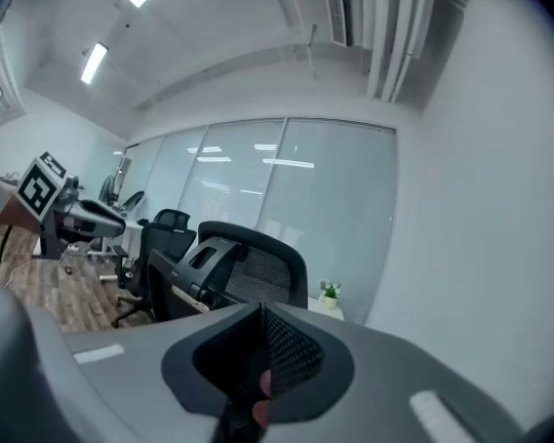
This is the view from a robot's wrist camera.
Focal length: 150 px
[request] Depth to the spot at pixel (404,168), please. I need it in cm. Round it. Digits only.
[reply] 104
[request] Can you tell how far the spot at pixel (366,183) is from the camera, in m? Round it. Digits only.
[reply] 1.13
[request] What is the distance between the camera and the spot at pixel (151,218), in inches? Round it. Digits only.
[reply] 69
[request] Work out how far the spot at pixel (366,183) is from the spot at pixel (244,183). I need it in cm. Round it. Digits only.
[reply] 106
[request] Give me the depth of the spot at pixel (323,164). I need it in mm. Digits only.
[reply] 1256
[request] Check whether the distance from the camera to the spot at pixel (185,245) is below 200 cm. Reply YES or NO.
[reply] YES
